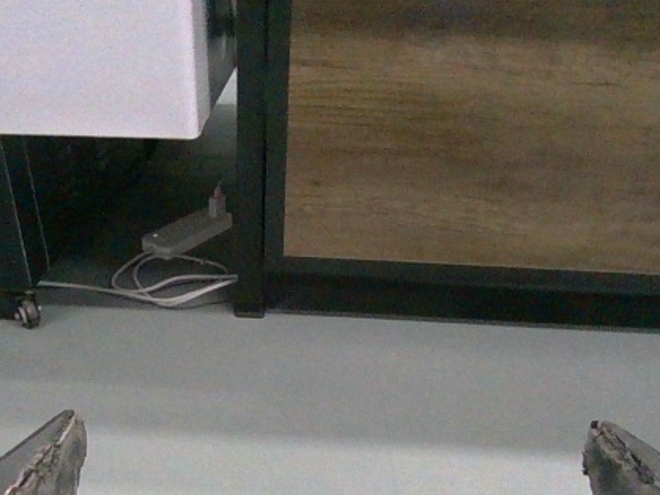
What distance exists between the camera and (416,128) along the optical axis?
939mm

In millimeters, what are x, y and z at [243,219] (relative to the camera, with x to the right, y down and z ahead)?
(-137, -43, 992)

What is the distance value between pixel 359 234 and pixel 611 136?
384 millimetres

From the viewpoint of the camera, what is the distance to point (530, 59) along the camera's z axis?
89.5cm

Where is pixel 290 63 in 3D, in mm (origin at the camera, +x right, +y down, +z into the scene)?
(-56, -254, 898)

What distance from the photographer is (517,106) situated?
922mm

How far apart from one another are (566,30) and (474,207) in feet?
0.86

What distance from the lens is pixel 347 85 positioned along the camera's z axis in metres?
0.91

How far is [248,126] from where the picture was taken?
3.064ft

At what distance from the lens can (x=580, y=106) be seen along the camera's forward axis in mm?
921

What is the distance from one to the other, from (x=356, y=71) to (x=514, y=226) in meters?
0.34

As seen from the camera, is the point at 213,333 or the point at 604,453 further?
the point at 213,333

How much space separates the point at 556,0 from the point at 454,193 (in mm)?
281

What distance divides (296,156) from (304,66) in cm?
12.9

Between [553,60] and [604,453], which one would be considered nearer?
[604,453]

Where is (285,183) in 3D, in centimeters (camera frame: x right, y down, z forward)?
(-6.9, -9.6, 97.2)

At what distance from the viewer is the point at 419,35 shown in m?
0.88

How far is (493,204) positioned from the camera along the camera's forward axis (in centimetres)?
98.3

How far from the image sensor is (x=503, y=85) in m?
0.91

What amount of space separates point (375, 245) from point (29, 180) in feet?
1.85
